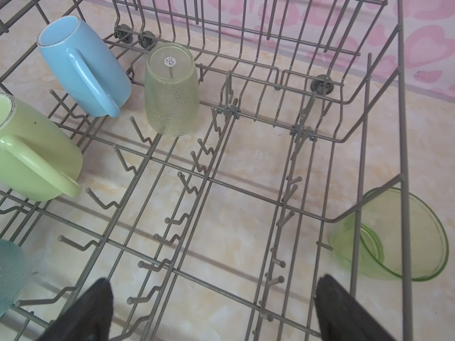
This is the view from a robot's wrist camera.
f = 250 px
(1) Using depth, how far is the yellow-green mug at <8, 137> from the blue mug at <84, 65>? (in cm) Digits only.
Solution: 11.1
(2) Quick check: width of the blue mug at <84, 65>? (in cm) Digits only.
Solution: 7.4
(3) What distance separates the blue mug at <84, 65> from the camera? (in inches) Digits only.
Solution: 11.5
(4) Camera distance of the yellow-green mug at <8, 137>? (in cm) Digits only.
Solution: 23.3
